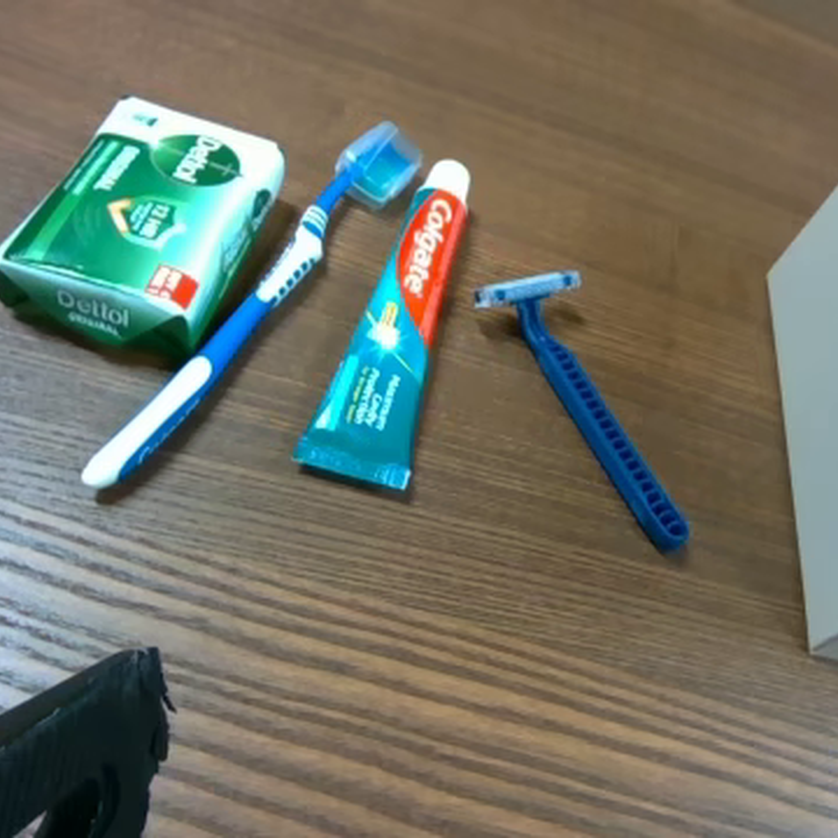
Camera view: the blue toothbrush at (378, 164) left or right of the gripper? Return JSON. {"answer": "left"}
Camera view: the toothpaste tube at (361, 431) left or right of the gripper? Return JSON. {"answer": "left"}
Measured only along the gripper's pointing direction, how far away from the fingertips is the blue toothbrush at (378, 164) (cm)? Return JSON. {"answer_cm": 24.2}
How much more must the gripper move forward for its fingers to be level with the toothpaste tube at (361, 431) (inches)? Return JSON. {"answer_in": 5.3}
